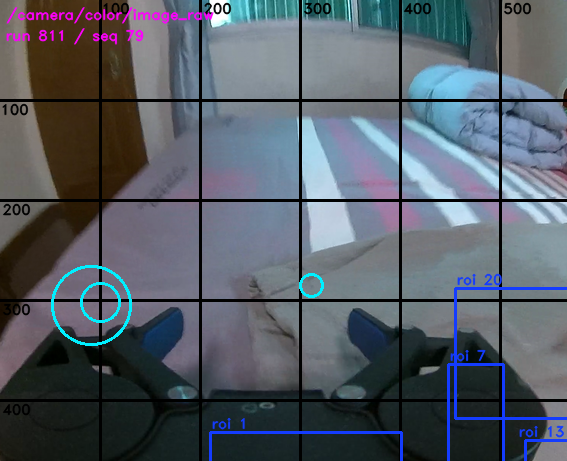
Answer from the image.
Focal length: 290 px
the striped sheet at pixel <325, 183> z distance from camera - 45 cm.
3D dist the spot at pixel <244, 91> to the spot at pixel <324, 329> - 140 cm.
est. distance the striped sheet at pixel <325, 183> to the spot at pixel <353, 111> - 116 cm.
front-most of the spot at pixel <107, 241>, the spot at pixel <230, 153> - The spot at pixel <107, 241>.
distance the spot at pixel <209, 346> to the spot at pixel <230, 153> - 48 cm.
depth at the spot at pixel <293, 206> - 38 cm.
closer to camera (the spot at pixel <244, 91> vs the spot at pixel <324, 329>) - The spot at pixel <324, 329>.
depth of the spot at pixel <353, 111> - 141 cm.
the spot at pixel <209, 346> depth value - 19 cm.
